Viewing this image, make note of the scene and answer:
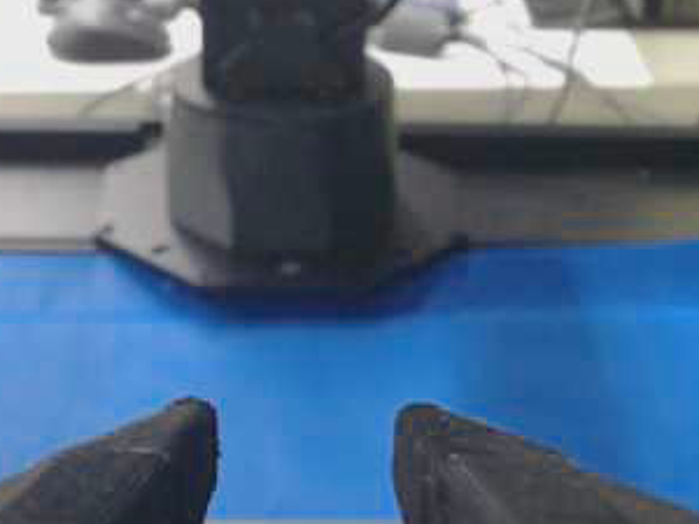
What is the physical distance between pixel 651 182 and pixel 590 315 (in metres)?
0.12

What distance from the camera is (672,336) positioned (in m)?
0.49

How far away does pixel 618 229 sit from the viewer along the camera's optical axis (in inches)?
22.28

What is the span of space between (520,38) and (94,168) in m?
0.42

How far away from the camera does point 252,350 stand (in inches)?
18.64

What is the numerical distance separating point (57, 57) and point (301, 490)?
598 mm

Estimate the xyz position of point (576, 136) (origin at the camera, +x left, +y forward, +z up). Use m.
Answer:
(-0.091, 0.620, 0.050)

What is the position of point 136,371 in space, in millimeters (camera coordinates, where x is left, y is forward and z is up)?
(65, 463, -34)

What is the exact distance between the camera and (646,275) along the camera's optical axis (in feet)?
1.73

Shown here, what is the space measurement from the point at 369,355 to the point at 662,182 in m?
0.19

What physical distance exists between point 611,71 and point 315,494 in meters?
0.57

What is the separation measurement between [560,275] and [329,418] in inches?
4.78

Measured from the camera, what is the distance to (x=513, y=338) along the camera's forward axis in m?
0.48

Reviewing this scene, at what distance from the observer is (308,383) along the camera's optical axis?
0.46m

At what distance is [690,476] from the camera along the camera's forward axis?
1.375 ft

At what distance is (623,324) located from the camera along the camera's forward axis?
49.5 cm

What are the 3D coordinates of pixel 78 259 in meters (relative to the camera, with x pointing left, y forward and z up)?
(0.095, 0.528, 0.001)

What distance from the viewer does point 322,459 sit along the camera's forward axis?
42.1 centimetres
